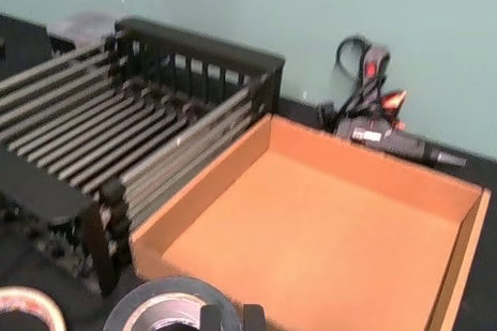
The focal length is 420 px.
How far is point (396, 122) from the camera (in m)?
0.419
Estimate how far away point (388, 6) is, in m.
0.405
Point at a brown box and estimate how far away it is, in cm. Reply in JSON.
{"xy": [311, 225], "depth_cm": 35.8}
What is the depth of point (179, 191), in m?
0.329
